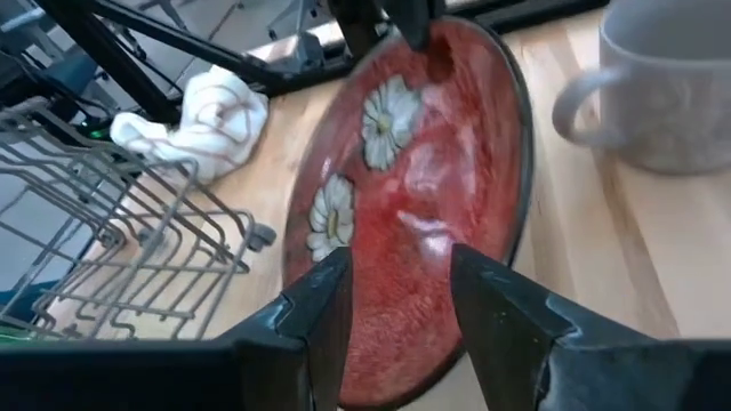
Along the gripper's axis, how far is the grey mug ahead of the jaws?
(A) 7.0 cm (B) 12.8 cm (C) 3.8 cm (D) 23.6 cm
B
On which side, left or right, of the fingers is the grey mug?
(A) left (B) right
B
